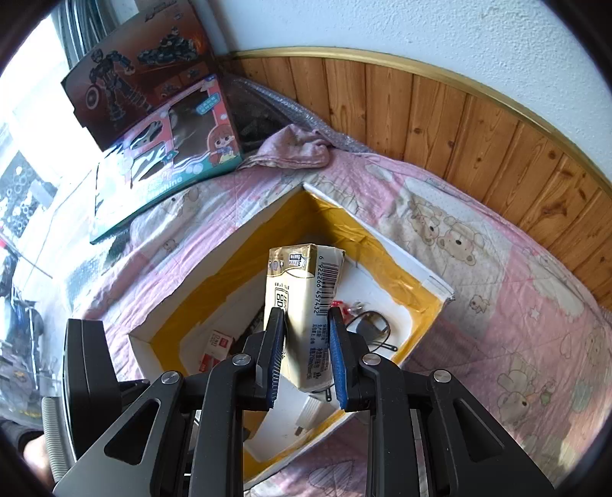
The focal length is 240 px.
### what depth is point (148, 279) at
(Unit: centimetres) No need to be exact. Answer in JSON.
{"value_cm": 41}

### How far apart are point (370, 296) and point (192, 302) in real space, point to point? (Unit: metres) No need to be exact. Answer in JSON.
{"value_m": 0.25}

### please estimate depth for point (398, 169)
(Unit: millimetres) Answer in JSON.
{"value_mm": 427}

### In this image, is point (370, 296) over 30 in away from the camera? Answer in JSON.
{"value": false}

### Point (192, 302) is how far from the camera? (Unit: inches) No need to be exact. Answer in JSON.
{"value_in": 11}

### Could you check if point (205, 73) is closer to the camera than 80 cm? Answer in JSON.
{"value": true}

